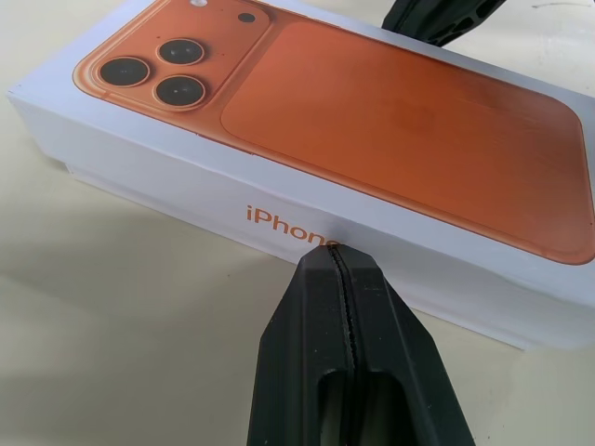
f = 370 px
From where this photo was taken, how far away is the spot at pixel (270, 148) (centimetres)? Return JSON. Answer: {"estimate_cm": 9.5}
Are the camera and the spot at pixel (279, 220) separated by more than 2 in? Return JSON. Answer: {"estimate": true}
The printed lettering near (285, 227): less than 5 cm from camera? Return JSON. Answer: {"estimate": false}
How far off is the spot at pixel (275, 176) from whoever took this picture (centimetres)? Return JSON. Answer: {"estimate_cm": 9.1}
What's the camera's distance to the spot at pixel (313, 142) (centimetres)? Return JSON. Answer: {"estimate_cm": 9.8}
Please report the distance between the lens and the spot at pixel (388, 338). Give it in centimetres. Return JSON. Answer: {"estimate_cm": 6.1}
